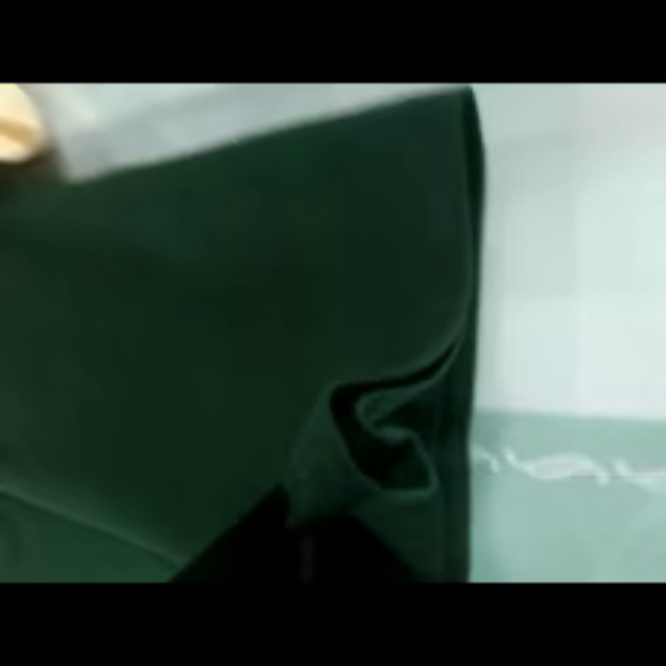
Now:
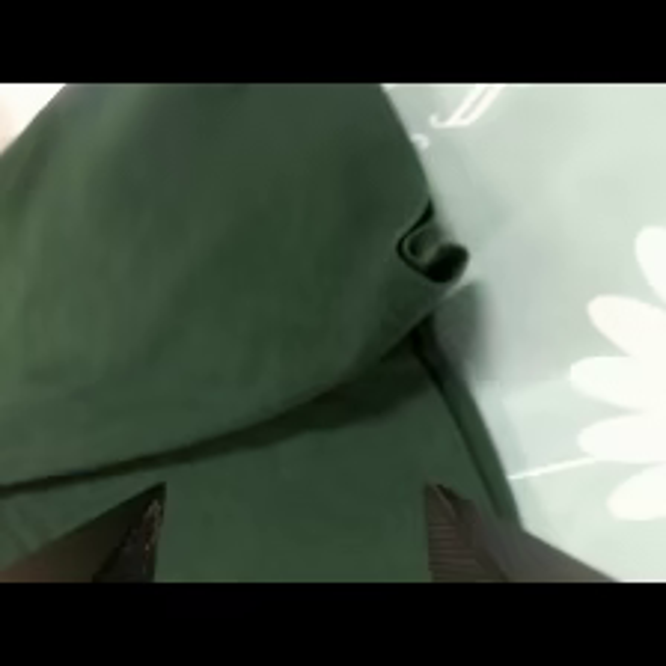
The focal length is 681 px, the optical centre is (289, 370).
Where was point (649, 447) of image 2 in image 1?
out of view
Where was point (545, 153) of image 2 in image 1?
[580, 520]
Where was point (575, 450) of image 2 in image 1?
out of view
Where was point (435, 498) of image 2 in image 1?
on the gripper
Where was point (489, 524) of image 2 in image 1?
on the gripper
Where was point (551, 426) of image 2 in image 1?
out of view
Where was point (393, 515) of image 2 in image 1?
out of view
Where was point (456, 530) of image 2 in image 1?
on the gripper
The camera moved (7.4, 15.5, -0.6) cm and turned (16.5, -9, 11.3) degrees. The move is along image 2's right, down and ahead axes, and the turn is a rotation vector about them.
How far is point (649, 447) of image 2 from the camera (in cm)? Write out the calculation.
Match in image 1: out of view, so can't triangulate
Depth by eye ≈ 20.4 cm
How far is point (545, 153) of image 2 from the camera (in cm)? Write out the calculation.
Match in image 1: (580, 520)
Lens distortion: small
With the camera's turn undone = (580, 520) rotated by (-16.5, 9, -11.3) degrees = (809, 683)
Shift in y = 683 - 153 = 530 px
Pixels from centre = 683 - 370 = 313 px
Depth = (focal length × move down - pixels from centre × move ahead) / shift = (681 × 15.5 - 313 × (-0.6)) / 530 = (10555.5 - (-187.8)) / 530 = 10743.3 / 530 = 20.3 cm
